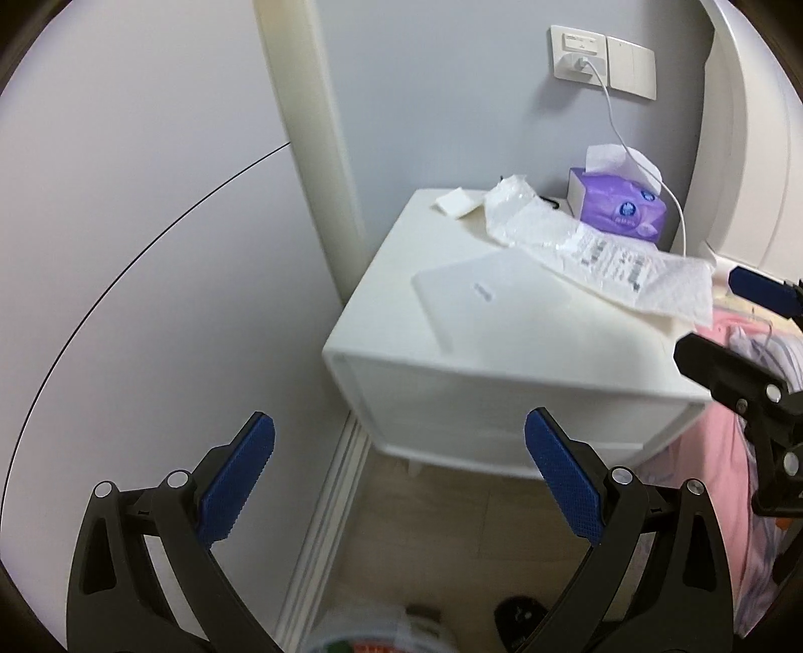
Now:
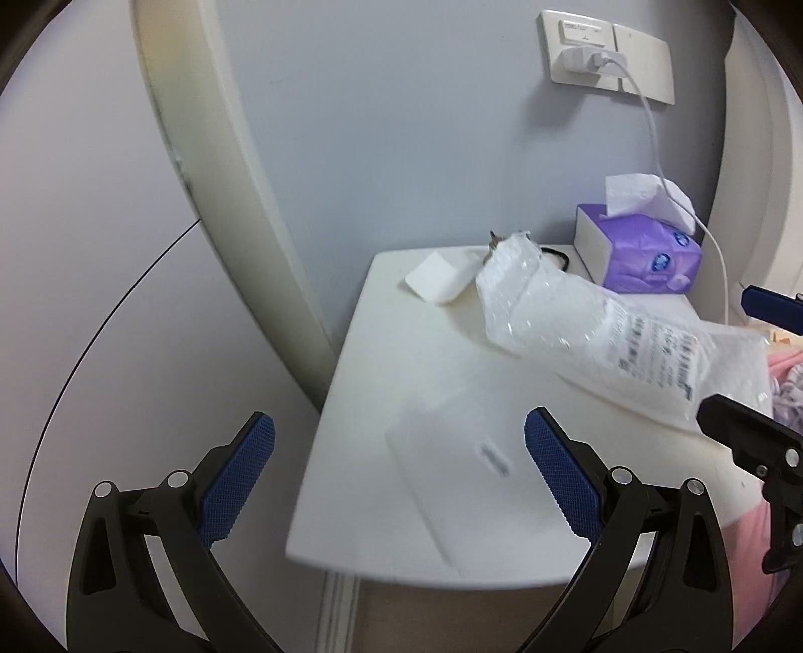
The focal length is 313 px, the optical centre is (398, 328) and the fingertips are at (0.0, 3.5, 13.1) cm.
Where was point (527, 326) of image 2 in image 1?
[517, 230]
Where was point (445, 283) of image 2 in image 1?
[464, 207]
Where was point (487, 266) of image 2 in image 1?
[492, 192]
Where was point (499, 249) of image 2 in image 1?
[502, 183]
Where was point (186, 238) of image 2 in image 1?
[279, 153]
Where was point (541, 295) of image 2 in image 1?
[530, 215]
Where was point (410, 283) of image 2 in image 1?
[438, 202]
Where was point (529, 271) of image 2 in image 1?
[524, 201]
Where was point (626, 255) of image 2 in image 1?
[597, 199]
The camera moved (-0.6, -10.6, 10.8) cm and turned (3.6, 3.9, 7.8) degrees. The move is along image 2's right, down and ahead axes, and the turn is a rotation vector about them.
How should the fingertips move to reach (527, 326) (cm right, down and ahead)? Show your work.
Match in image 1: (517, 230)
Lens distortion: too large to triangulate
Depth ≈ 23.5 cm
Right of the camera ≈ 10.4 cm
Down from the camera ≈ -0.2 cm
Offset = (right, down, depth) − fingertips = (10.4, -0.2, 23.5) − (0.0, 3.5, 13.1) = (10.4, -3.7, 10.4) cm
Would closing now pinch that exact spot? no
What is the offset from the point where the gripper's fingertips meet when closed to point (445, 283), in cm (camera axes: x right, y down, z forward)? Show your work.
Match in image 1: (464, 207)
Lens distortion: too large to triangulate
Depth ≈ 31.0 cm
Right of the camera = (x − centre x) × depth ÷ focal length = (445 − 398) × 31.0 ÷ 313 = 4.7 cm
Down from the camera = (y − centre y) × depth ÷ focal length = (283 − 328) × 31.0 ÷ 313 = -4.5 cm
Offset = (right, down, depth) − fingertips = (4.7, -4.5, 31.0) − (0.0, 3.5, 13.1) = (4.7, -8.0, 17.9) cm
Would closing now pinch that exact spot? no
